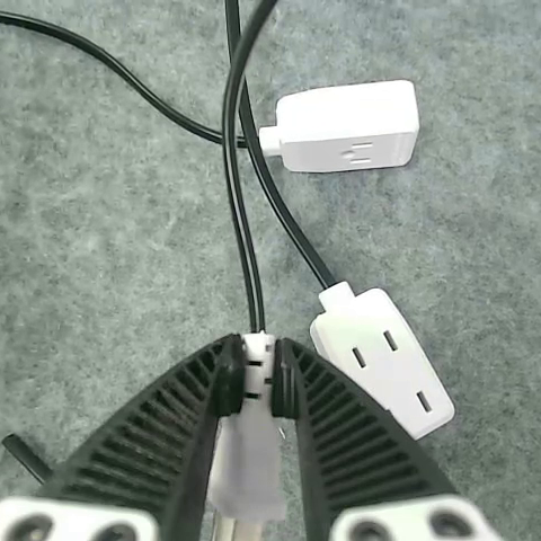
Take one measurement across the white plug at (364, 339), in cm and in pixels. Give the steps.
Physical span ≈ 5.7 cm
Edge pixels: (329, 287), (427, 434)
Span in pixels = √((427 - 329)² + (434 - 287)²) = 177 px
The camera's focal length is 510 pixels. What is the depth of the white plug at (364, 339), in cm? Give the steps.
Distance from the camera = focal length · physical span / span in pixels = 510 · 5.7 / 177 = 16.4 cm
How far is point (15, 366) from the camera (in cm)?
17.8
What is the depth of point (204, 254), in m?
0.193
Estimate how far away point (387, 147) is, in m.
0.186
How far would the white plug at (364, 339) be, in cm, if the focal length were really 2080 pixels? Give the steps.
Distance from the camera = focal length · physical span / span in pixels = 2080 · 5.7 / 177 = 67.0 cm
